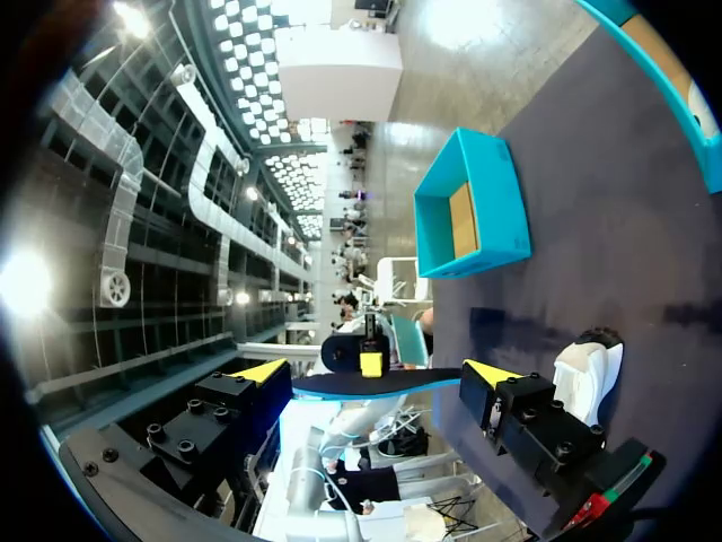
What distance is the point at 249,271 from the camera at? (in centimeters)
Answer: 727.3 cm.
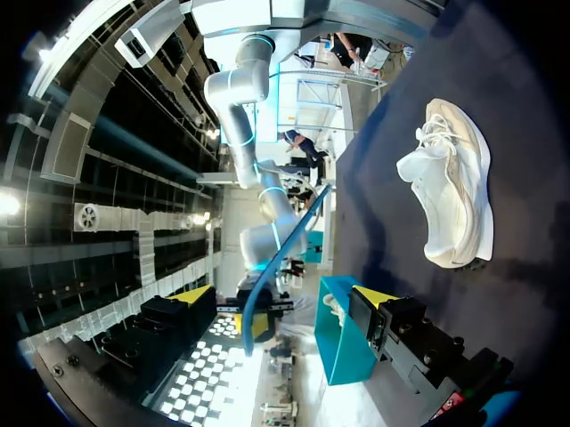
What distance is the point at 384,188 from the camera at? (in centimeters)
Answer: 52.1 cm.
